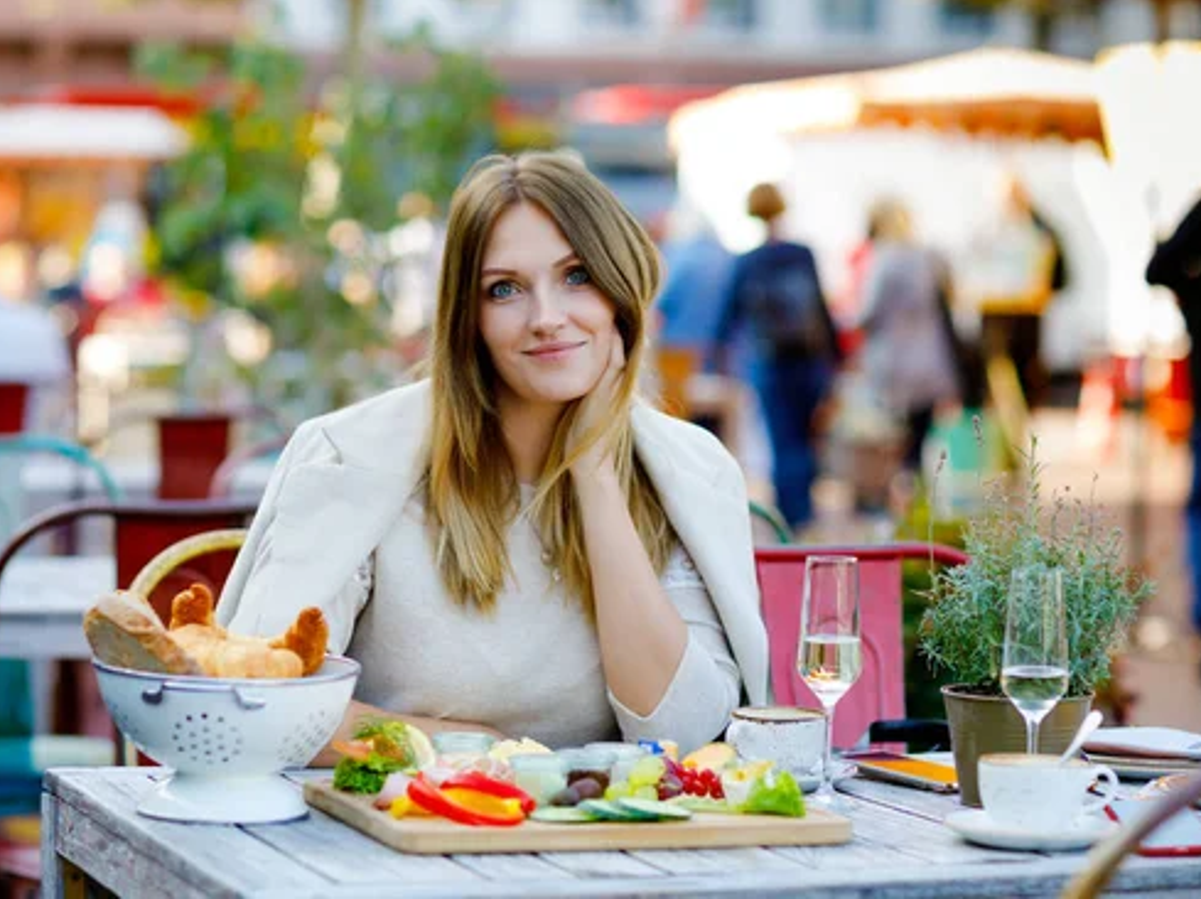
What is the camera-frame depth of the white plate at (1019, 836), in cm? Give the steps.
Opposite edges: (946, 823), (1111, 832)
Real size across the line of sight ≈ 16.8 cm
Size in the image = √((1111 - 946)² + (832 - 823)²) = 165 px
Focal length ≈ 2590 px
Depth = focal length · real size / size in the image = 2590 · 16.8 / 165 = 263.7 cm
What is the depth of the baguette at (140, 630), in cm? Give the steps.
Opposite edges: (114, 590), (181, 675)
Real size across the line of sight ≈ 11.0 cm
Size in the image = √((181 - 114)² + (675 - 590)²) = 108 px
Depth = focal length · real size / size in the image = 2590 · 11.0 / 108 = 263.8 cm
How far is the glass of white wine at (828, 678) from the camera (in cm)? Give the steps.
Opposite edges: (830, 554), (828, 802)
Real size across the line of sight ≈ 28.5 cm
Size in the image = √((830 - 828)² + (802 - 554)²) = 248 px
Depth = focal length · real size / size in the image = 2590 · 28.5 / 248 = 297.6 cm
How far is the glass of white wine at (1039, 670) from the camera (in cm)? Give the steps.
Opposite edges: (1034, 564), (1034, 753)
Real size across the line of sight ≈ 19.9 cm
Size in the image = 753 - 564 = 189 px
Depth = focal length · real size / size in the image = 2590 · 19.9 / 189 = 272.7 cm
